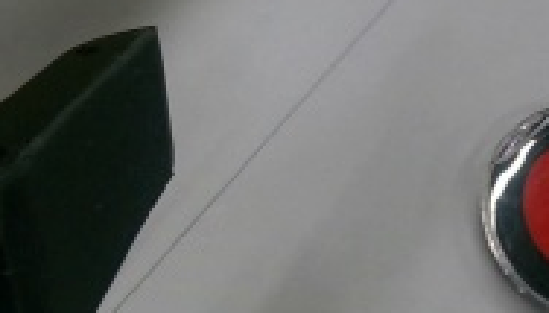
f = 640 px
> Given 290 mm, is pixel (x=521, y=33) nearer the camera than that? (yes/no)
Yes.
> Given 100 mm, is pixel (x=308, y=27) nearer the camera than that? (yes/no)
No.
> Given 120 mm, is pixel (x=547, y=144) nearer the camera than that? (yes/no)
No.
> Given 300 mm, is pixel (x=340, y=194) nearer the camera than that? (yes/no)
Yes.
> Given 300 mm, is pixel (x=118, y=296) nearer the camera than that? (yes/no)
Yes.
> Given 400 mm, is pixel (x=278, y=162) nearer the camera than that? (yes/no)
Yes.
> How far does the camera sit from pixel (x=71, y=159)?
77 mm.
